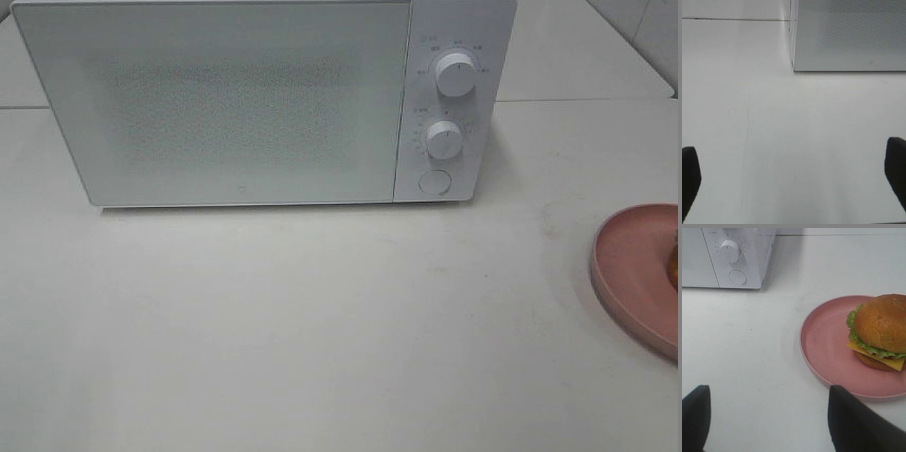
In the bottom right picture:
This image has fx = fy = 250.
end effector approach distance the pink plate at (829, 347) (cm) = 28.6
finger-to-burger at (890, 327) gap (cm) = 26.2
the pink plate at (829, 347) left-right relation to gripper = right
